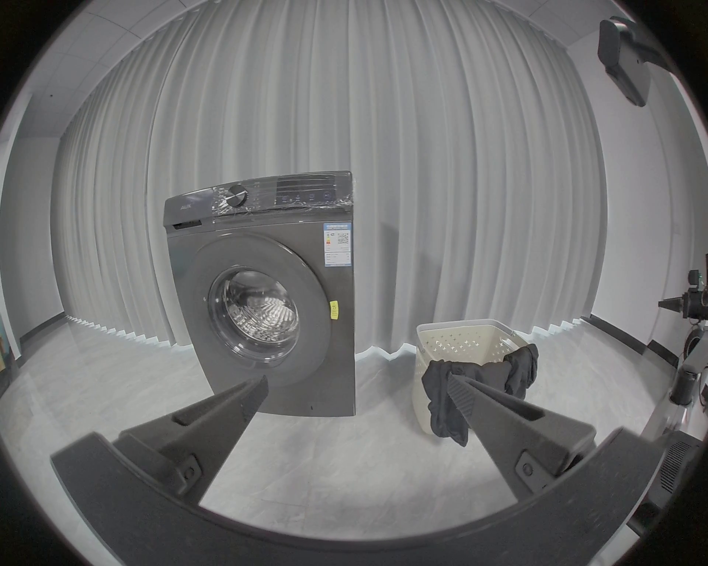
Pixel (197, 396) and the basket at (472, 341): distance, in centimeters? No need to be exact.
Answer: 130 centimetres
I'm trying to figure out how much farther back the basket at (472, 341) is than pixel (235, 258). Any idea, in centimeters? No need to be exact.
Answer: 26 centimetres
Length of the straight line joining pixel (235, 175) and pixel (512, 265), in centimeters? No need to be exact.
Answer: 163 centimetres
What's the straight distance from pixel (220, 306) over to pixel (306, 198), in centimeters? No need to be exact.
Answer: 44 centimetres
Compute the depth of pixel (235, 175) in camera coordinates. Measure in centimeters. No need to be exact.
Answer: 80 centimetres
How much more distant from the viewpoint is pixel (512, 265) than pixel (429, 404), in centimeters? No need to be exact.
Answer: 49 centimetres
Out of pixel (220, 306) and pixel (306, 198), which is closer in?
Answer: pixel (306, 198)
